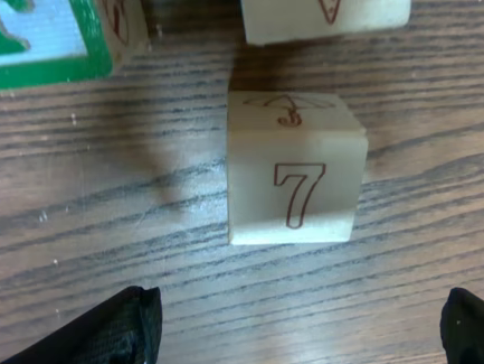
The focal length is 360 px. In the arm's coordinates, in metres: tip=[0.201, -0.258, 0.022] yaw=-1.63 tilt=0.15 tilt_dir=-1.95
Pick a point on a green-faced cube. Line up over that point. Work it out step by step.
Green-faced cube: at (27, 31)
Where the gripper would land: (272, 232)
Gap right in the image ≈ -0.043 m
Gap up in the image ≈ 0.069 m
Image right, in the arm's axes = (cos(yaw), sin(yaw)) = (cos(-1.63), sin(-1.63)) = (-0.059, -0.998)
Image up, in the arm's axes = (-sin(yaw), cos(yaw)) = (0.998, -0.059)
Move = gap right × image right + gap up × image up = -0.043 × (-0.059, -0.998) + 0.069 × (0.998, -0.059) = (0.071, 0.039) m
Target = tip + move = (0.201, -0.258) + (0.071, 0.039) = (0.272, -0.219) m
Distance to move = √(0.071² + 0.039²) = 0.081 m
Lined up before moving (within 0.02 m)? 0.081 ≥ 0.02, so no
